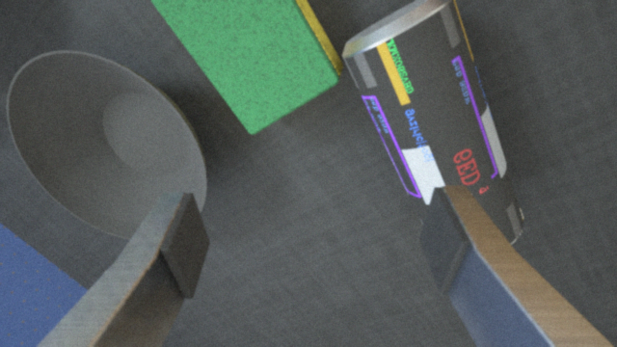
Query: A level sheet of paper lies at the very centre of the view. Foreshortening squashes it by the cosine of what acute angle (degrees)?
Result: 31
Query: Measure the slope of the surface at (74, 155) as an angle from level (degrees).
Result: 49
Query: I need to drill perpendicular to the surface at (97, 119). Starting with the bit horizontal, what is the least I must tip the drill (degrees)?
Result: 47
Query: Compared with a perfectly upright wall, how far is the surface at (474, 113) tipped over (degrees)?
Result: 49
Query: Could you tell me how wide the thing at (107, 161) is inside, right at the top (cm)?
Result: 12
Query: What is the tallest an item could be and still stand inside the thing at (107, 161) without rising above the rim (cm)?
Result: 4
